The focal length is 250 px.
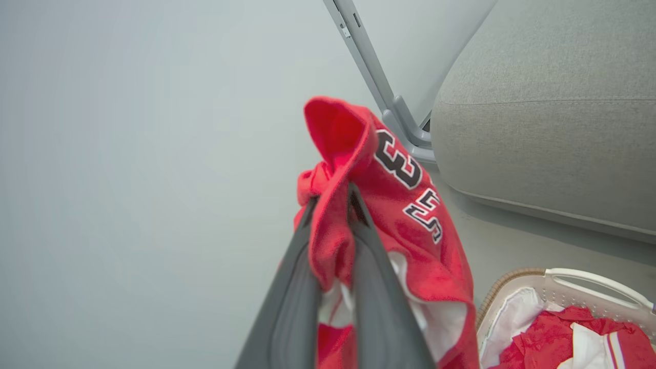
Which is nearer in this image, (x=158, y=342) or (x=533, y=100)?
(x=533, y=100)

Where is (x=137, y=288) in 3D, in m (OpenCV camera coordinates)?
(-0.378, 0.186, 0.480)

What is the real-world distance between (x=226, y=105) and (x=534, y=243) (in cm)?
74.1

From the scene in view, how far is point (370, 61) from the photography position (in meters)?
0.702

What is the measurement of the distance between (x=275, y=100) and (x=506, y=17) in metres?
0.525

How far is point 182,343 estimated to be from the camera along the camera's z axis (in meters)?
0.553

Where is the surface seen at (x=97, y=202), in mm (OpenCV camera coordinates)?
(-402, 13, 417)

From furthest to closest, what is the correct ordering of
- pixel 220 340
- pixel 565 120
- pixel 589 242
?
1. pixel 220 340
2. pixel 589 242
3. pixel 565 120

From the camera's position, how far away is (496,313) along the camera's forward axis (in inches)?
16.79

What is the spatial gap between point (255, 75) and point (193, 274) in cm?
45.5

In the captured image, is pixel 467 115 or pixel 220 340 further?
pixel 220 340

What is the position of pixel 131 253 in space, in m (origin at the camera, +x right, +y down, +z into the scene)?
(-0.375, 0.111, 0.465)

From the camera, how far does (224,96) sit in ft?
1.659

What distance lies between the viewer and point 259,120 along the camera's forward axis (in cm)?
55.9

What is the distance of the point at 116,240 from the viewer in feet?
1.463

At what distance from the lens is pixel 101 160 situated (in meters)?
0.409

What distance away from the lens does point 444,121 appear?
1.656 ft

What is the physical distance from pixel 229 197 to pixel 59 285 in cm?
32.8

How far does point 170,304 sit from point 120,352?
130mm

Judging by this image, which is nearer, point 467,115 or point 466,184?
point 467,115

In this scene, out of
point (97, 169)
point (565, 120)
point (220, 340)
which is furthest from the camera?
point (220, 340)

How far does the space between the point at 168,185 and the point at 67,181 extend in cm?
14.9

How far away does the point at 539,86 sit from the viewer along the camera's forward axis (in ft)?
1.213
